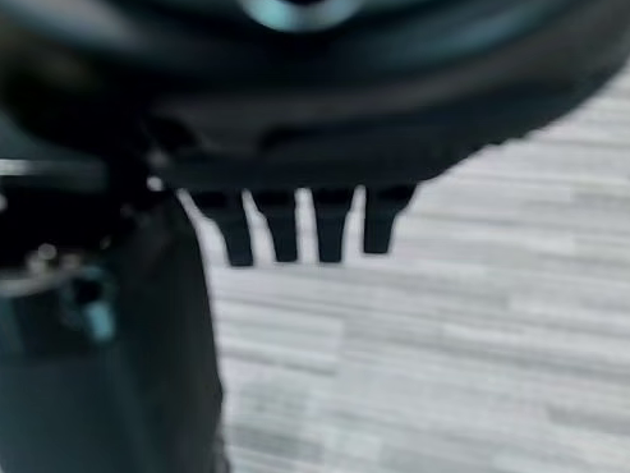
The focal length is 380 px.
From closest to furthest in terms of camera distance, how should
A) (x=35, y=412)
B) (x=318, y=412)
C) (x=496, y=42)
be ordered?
(x=496, y=42)
(x=35, y=412)
(x=318, y=412)

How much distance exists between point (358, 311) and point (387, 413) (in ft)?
0.538

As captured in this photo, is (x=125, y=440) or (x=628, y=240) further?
(x=628, y=240)

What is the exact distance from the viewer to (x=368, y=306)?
0.639 meters

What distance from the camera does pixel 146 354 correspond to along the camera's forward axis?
0.076m

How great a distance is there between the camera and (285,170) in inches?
2.66

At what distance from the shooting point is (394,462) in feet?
1.708

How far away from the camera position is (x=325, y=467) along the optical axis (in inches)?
20.80

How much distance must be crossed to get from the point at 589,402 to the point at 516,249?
0.251 meters

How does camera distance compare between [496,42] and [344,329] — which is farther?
[344,329]

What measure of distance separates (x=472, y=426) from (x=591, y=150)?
21.96 inches

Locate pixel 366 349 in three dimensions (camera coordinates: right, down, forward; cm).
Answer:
(8.2, 18.1, 60.2)

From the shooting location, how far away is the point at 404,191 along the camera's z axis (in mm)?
103

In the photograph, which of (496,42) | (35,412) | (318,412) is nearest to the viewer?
(496,42)

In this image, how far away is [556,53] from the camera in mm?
49

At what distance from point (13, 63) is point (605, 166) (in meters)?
0.874

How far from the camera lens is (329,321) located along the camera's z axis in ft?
2.083

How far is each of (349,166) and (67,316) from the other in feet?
0.178

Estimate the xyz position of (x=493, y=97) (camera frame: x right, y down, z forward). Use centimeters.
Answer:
(2.4, -1.8, 5.3)

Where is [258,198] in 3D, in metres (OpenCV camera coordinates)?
(-0.014, -0.010, 0.100)

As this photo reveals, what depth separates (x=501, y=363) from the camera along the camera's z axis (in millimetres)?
567

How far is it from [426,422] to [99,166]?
22.93 inches

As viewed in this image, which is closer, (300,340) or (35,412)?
(35,412)
